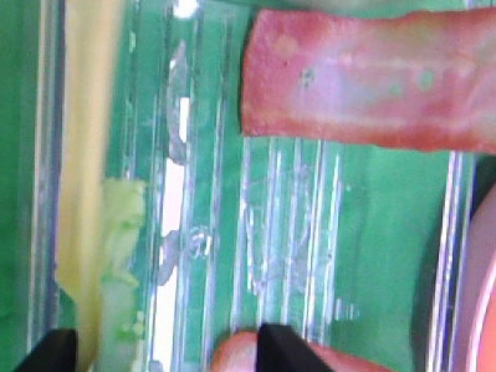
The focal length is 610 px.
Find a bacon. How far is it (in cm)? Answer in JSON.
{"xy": [455, 80], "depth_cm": 18.8}
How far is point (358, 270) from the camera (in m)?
0.24
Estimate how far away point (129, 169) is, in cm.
19.2
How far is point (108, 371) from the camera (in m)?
0.11
